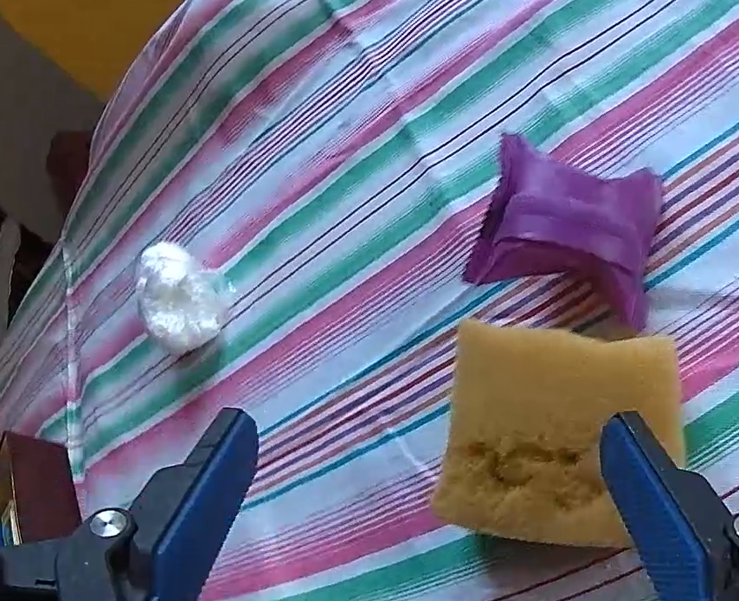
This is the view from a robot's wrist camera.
How far away does the surface at x=125, y=434 sit from the point where this was shot?
around 31.6 centimetres
Looking at this photo, what's the depth of the surface at x=428, y=97?
around 24.7 centimetres
Compute the depth of the surface at x=504, y=395 in camera coordinates.
around 14.0 centimetres
I want to know how far the surface at x=61, y=75 is from the camera.
around 77.9 centimetres
How far apart, point to point, are the surface at x=696, y=378 and the surface at x=61, y=75?
around 101.2 centimetres
What's the distance to the surface at x=257, y=291 from the camera position?
around 27.8 centimetres
Tell me whether the surface at x=696, y=378 is closer to the camera than the surface at x=325, y=235. Reply YES or NO.
YES
